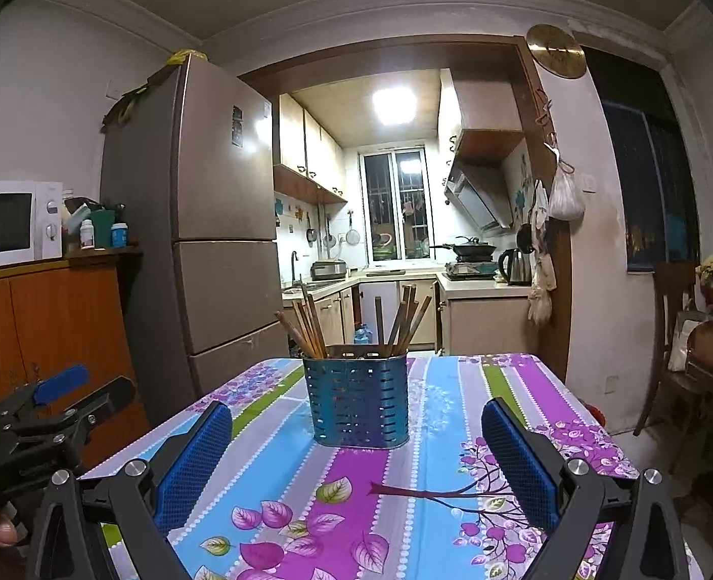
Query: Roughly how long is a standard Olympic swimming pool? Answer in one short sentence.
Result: An Olympic swimming pool is 50 metres long.
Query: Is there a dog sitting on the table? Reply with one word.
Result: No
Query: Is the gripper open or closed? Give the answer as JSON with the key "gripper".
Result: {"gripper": "open"}
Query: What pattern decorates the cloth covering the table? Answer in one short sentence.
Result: It has colourful stripes with flowers and leaves printed over them.
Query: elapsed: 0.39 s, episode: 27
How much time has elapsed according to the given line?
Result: 0.39 s
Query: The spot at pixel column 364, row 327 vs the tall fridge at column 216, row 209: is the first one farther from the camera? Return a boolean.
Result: true
